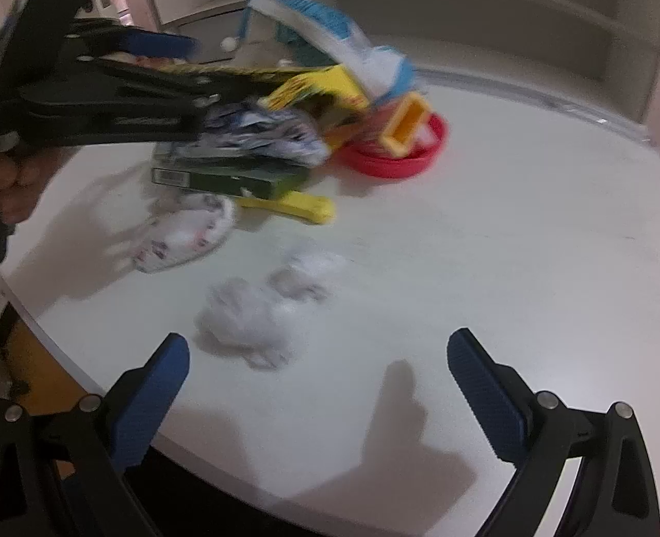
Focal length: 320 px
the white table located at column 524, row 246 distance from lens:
166 millimeters.
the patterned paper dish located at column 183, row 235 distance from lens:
179 millimeters.
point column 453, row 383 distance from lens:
131 millimeters.
